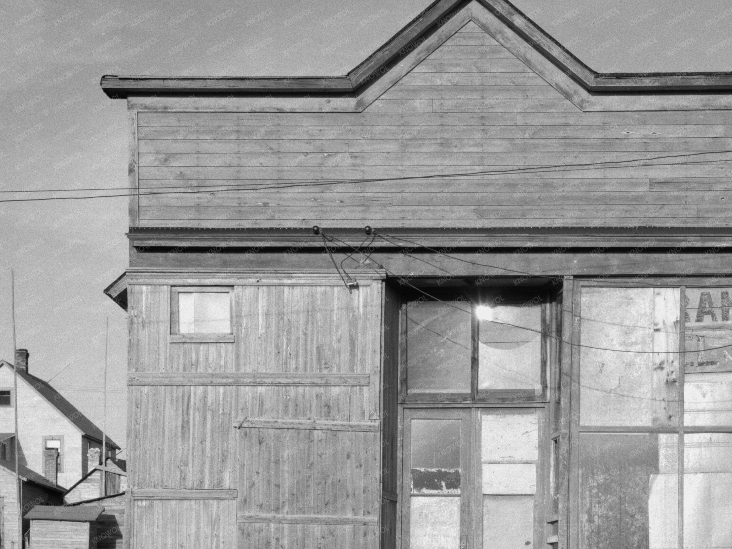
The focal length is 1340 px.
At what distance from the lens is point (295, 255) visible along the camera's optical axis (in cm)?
1662

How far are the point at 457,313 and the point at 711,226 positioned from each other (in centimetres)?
344

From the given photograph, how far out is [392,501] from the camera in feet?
55.0

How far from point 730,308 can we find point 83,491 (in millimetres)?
47200

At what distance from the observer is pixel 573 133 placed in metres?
16.6

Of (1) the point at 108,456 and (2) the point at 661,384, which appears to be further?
(1) the point at 108,456

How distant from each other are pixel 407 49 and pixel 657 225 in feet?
12.5

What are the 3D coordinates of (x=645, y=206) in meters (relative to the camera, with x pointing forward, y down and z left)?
(16.37, -0.84, -3.42)

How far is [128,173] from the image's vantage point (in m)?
17.0

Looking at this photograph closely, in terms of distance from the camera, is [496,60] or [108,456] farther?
[108,456]

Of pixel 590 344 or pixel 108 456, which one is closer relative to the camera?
pixel 590 344

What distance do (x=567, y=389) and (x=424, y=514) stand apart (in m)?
2.55

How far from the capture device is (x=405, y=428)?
17270 millimetres

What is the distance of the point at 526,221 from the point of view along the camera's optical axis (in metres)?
16.5

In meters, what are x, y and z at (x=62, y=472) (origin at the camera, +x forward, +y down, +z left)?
(60.86, 8.90, 13.65)

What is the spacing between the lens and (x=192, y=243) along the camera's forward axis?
1669 centimetres

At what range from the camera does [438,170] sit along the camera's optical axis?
16724 millimetres

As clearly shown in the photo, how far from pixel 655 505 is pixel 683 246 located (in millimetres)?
3150

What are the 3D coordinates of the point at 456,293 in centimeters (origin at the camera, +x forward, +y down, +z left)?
(1740, 25, -117)

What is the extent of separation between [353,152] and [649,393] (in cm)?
469

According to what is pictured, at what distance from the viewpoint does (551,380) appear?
17.0 metres
